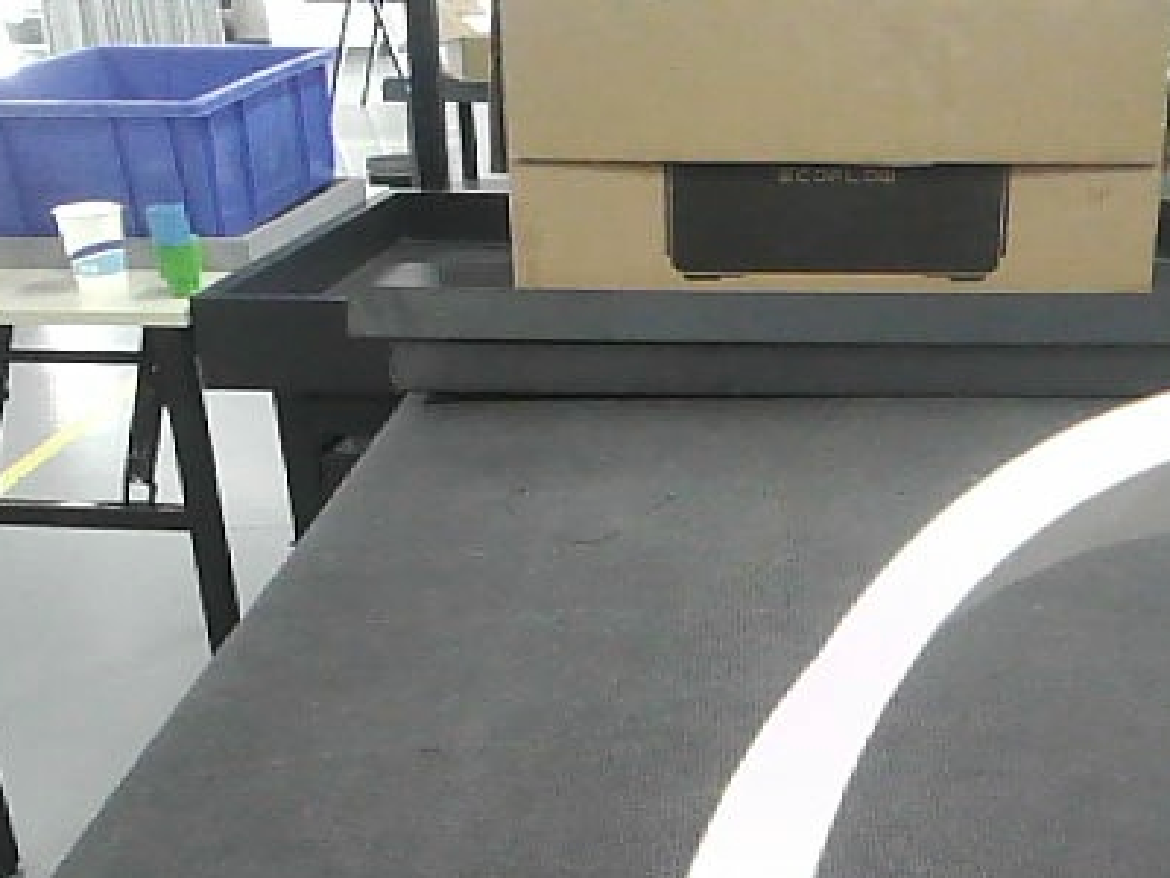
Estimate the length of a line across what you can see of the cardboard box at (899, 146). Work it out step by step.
True size: about 44.9 cm
Edge pixels: (510, 146), (1165, 146)
Size in pixels = 1165 - 510 = 655 px
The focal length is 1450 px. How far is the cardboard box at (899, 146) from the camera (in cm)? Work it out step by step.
Depth = focal length * true size / size in pixels = 1450 * 44.9 / 655 = 99.4 cm
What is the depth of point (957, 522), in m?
0.130
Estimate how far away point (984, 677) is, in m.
0.676
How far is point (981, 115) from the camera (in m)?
1.002
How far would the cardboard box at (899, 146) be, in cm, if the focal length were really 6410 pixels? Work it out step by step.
Depth = focal length * true size / size in pixels = 6410 * 44.9 / 655 = 439.4 cm
